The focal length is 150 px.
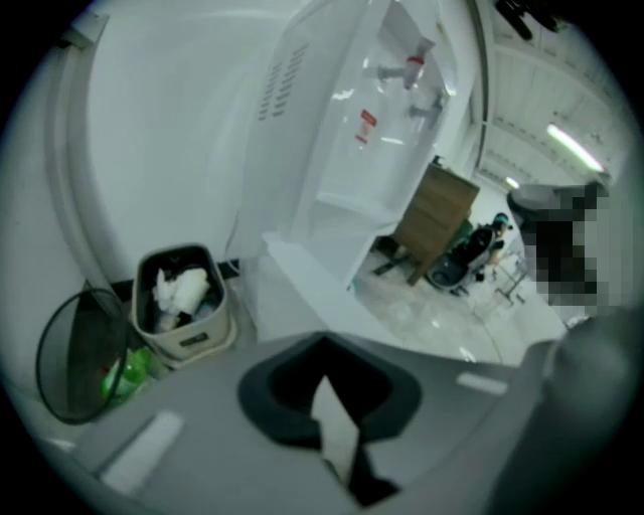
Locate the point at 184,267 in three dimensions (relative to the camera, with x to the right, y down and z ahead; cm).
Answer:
(-41.3, 3.2, 35.7)

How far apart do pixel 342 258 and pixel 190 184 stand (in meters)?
0.476

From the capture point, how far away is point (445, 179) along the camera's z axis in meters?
0.656

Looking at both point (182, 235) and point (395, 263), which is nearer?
point (182, 235)

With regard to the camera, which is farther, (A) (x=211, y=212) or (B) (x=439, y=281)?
(B) (x=439, y=281)

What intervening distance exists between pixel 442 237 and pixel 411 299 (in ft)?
1.335

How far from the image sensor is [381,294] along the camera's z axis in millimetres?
772

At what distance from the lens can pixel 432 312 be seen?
774mm

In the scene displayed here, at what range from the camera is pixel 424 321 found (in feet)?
2.281

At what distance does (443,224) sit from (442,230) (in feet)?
0.116

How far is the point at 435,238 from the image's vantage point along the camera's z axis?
778mm

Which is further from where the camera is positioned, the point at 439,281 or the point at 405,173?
the point at 439,281

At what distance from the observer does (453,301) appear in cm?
94.8

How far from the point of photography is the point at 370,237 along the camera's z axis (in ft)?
1.248

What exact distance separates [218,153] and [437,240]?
1.073 meters

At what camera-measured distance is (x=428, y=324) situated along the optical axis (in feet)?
2.250

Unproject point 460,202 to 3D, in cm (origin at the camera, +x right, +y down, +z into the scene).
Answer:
(74.3, -29.2, 63.3)
